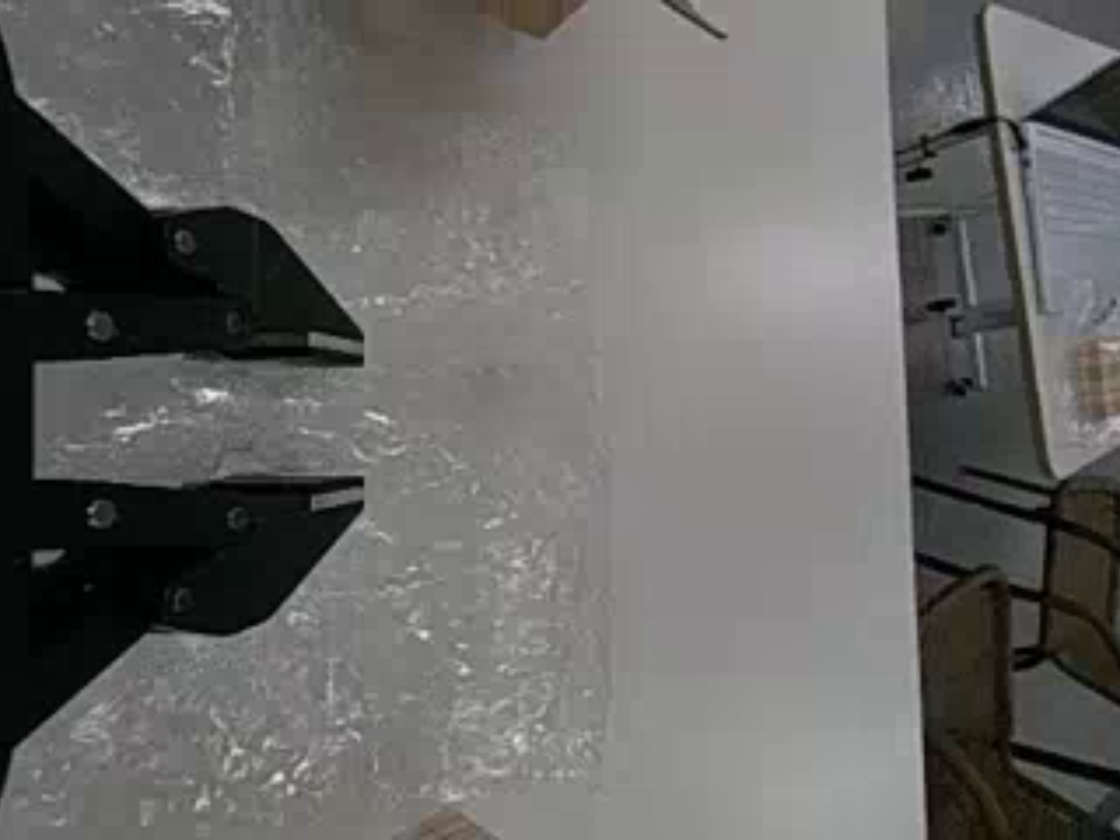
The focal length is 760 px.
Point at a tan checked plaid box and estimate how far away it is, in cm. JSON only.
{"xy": [1104, 376], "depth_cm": 98.3}
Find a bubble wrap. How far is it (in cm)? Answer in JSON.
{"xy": [414, 694], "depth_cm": 29.4}
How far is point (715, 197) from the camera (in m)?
0.422
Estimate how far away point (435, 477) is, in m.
0.298
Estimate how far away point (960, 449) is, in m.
2.210
